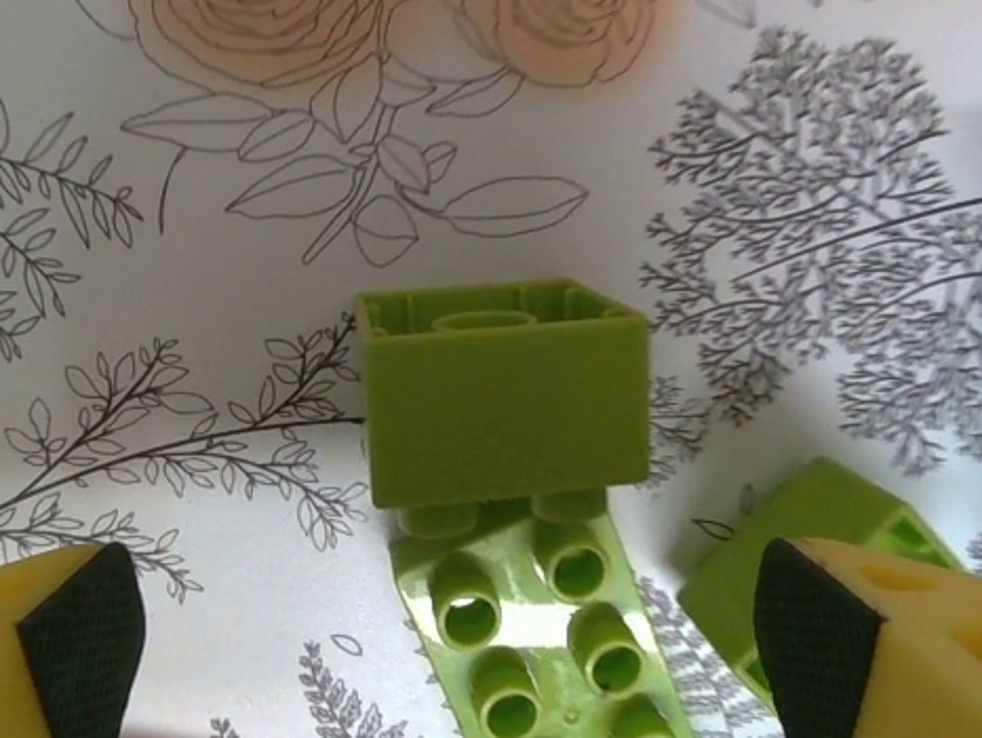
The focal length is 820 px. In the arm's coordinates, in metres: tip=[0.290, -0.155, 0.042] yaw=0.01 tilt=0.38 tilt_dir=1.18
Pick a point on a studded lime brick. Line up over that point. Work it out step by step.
Studded lime brick: pixel (553, 677)
Going straight down, the gripper lands at: (429, 529)
Offset right in the image ≈ 0.018 m
Offset up in the image ≈ -0.026 m
Image right, in the arm's axes = (cos(yaw), sin(yaw)) = (cos(0.01), sin(0.01)) = (1.000, 0.010)
Image up, in the arm's axes = (-sin(yaw), cos(yaw)) = (-0.010, 1.000)
Move = offset right × image right + offset up × image up = 0.018 × (1.000, 0.010) + (-0.026) × (-0.010, 1.000) = (0.018, -0.026) m
New position = tip + move = (0.290, -0.155) + (0.018, -0.026) = (0.308, -0.181) m
Length of the move = √(0.018² + (-0.026)²) = 0.032 m
Lined up already (within 0.02 m)? 0.032 ≥ 0.02, so no
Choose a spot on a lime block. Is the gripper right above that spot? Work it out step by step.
Lime block: pixel (496, 395)
Going straight down, the gripper lands at: (429, 529)
Offset right in the image ≈ 0.005 m
Offset up in the image ≈ 0.023 m
Image right, in the arm's axes = (cos(yaw), sin(yaw)) = (cos(0.01), sin(0.01)) = (1.000, 0.010)
Image up, in the arm's axes = (-sin(yaw), cos(yaw)) = (-0.010, 1.000)
Move = offset right × image right + offset up × image up = 0.005 × (1.000, 0.010) + 0.023 × (-0.010, 1.000) = (0.005, 0.023) m
New position = tip + move = (0.290, -0.155) + (0.005, 0.023) = (0.295, -0.132) m
Length of the move = √(0.005² + 0.023²) = 0.024 m
Lined up (within 0.02 m)? 0.024 ≥ 0.02, so no
